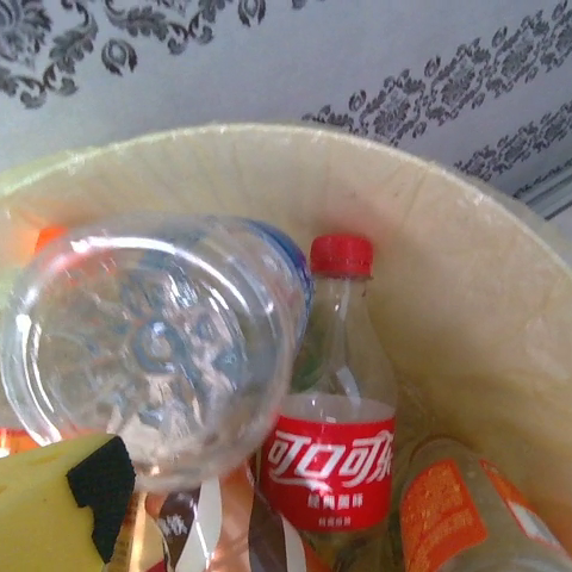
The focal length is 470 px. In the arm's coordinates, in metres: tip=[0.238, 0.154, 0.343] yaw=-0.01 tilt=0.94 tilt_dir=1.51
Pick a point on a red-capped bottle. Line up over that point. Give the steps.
Red-capped bottle: at (328, 452)
Going straight down, the gripper lands at: (338, 499)
Offset right in the picture ≈ -0.004 m
Offset up in the picture ≈ 0.017 m
Picture right, in the arm's axes = (cos(yaw), sin(yaw)) = (cos(-0.01), sin(-0.01)) = (1.000, -0.010)
Picture up, in the arm's axes = (-sin(yaw), cos(yaw)) = (0.010, 1.000)
Move = offset right × picture right + offset up × picture up = -0.004 × (1.000, -0.010) + 0.017 × (0.010, 1.000) = (-0.004, 0.017) m
New position = tip + move = (0.238, 0.154) + (-0.004, 0.017) = (0.234, 0.171) m
Length of the move = √((-0.004)² + 0.017²) = 0.017 m
Lined up before moving (within 0.02 m)? 0.017 < 0.02, so yes
